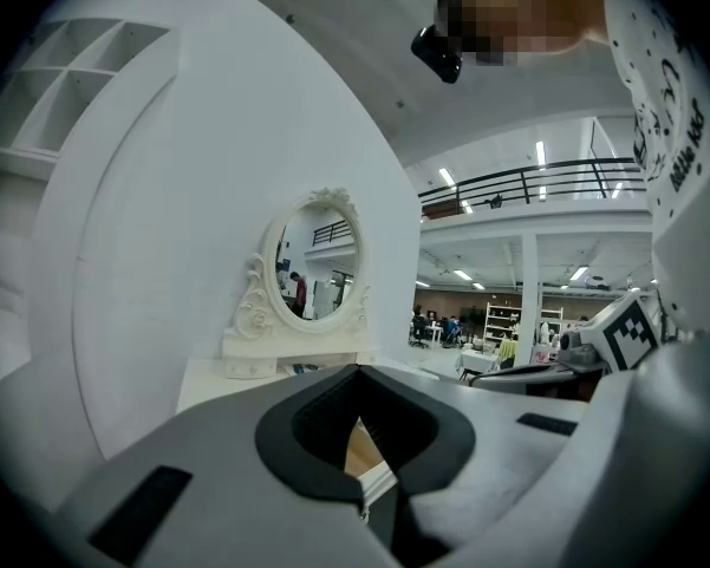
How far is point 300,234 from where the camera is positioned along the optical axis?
769 millimetres

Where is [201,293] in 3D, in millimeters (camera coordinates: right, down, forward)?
(-553, 37, 533)

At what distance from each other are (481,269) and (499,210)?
2.687 metres

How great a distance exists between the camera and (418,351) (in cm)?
487.5

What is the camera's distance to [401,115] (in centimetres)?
330.6

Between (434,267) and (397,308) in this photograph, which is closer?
(397,308)

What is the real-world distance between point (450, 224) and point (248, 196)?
3.784 m

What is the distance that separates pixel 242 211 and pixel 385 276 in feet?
2.854

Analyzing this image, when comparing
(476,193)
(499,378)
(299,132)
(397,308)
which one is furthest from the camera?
(476,193)

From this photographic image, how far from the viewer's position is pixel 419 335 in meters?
5.692

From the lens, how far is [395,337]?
1.247m

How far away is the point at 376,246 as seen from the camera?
108.0 cm

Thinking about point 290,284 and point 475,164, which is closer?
point 290,284

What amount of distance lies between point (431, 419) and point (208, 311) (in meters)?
0.755

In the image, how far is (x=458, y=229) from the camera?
10.725 ft

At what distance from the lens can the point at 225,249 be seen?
22.75 inches

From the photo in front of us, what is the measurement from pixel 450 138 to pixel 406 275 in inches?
179.51

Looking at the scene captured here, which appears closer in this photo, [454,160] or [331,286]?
[331,286]

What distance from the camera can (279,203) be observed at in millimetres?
696

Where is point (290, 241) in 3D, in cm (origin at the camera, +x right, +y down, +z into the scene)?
(-28.1, -18.3, 73.6)

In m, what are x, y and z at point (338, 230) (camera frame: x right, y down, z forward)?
(-0.087, -0.277, 0.905)

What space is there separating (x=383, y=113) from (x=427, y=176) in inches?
89.31

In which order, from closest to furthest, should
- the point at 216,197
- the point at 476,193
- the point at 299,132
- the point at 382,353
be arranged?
1. the point at 216,197
2. the point at 299,132
3. the point at 382,353
4. the point at 476,193
